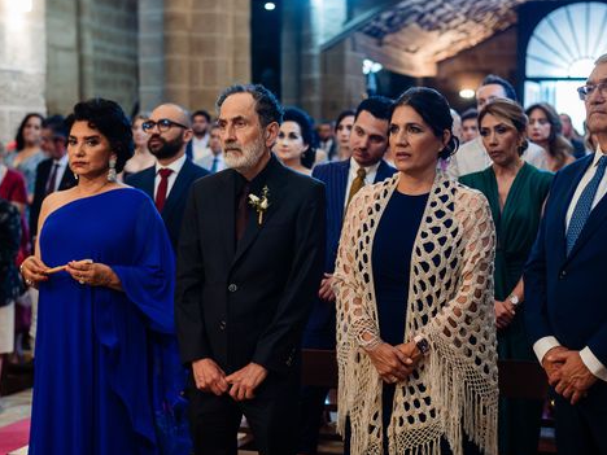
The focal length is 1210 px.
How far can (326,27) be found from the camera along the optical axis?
20.0 m

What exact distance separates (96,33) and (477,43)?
33.8 feet

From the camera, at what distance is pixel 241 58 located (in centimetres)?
1360

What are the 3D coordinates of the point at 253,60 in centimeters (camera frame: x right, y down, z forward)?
(-77, -258, 1868)

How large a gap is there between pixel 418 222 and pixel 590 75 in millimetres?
677

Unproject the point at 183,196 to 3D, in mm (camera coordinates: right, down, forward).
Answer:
(-564, -146, 5695)

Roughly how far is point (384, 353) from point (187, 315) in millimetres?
722

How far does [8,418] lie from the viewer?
701cm

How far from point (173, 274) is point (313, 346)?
1167 millimetres

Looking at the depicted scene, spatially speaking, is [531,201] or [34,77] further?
[34,77]

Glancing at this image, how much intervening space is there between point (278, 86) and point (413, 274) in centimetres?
1575

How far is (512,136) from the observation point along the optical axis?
5181mm

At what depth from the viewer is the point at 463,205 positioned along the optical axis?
3.71 m

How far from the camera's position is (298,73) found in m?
19.4

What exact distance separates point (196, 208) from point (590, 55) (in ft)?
72.4

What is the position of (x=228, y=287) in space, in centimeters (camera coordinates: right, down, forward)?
(-24, 19, 394)

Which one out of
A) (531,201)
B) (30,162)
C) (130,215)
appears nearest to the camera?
(130,215)

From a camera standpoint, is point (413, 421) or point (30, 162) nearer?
point (413, 421)

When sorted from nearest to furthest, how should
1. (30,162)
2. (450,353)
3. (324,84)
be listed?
(450,353)
(30,162)
(324,84)

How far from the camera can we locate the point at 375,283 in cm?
374

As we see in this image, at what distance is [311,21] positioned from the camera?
19231 millimetres

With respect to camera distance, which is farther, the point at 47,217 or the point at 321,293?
the point at 321,293

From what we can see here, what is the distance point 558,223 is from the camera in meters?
3.67
